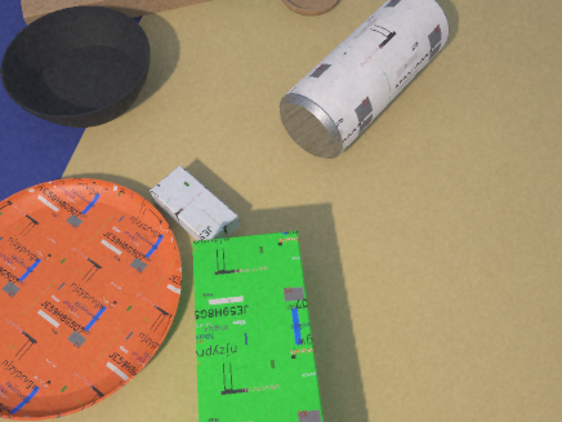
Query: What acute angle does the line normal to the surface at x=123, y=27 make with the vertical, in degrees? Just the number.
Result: 69
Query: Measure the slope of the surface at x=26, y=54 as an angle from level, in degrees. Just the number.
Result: 67
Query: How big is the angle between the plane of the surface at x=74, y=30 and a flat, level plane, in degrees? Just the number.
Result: 65
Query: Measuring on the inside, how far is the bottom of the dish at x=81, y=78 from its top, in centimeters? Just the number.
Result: 2.7
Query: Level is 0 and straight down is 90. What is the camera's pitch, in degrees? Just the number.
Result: 64
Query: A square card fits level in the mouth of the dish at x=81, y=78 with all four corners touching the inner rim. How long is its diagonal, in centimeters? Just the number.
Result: 9.9
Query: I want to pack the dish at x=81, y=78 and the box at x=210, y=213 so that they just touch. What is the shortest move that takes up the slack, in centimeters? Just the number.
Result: 6.0
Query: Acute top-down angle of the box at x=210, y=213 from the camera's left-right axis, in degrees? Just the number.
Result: 43
